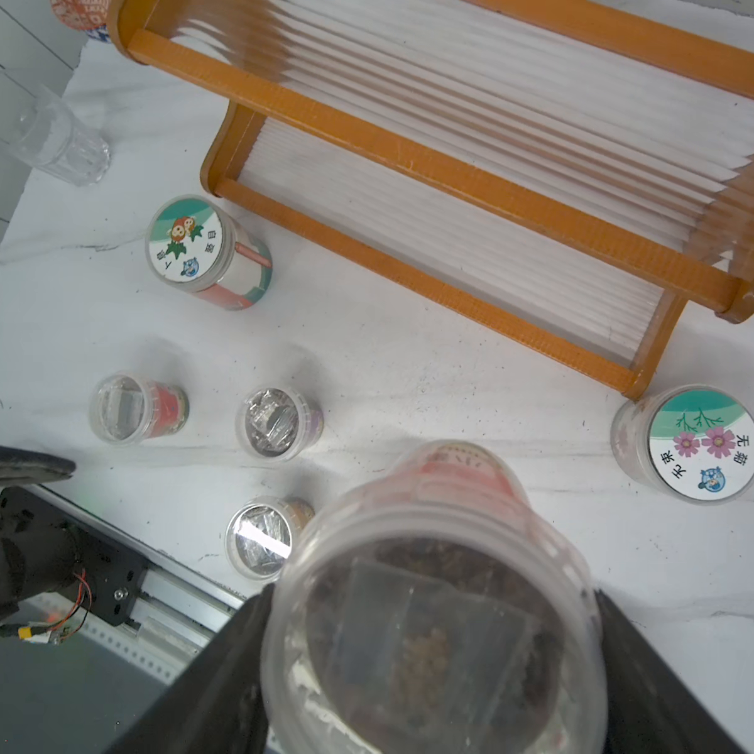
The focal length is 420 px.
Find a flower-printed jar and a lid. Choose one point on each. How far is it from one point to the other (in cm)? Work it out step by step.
Flower-printed jar: at (204, 255), depth ~ 39.0 cm
Lid: at (703, 438), depth ~ 31.2 cm
Gap across the image ~ 43.6 cm
Depth gap = 39.0 - 31.2 = 7.8 cm
Straight-line distance = sqrt(gap across the image**2 + depth gap**2) = sqrt(43.6**2 + 7.8**2) = 44.3 cm
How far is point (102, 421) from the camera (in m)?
0.414
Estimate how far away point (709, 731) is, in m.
0.052
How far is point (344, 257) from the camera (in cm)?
44.4
